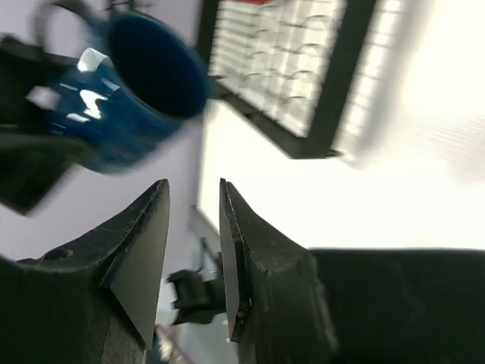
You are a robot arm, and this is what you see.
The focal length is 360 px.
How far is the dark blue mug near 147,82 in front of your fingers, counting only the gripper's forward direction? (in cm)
~12.0 cm
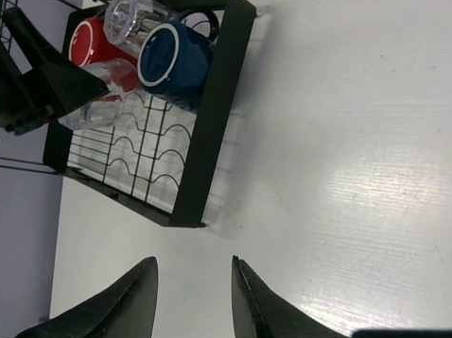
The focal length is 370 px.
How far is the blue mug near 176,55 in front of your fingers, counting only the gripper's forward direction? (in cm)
~29.9 cm
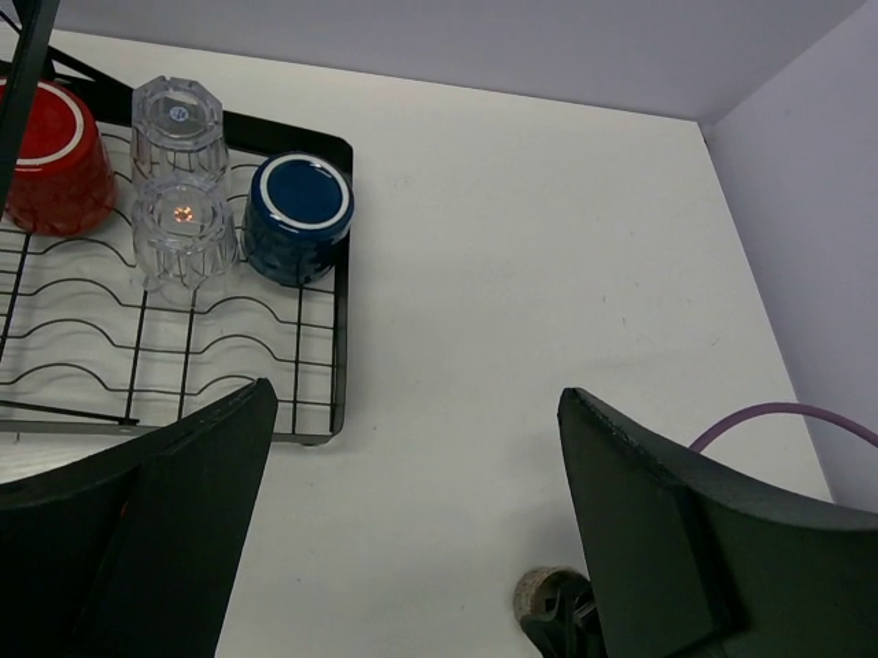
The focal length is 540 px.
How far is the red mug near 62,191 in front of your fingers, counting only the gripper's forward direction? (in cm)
~24.0 cm
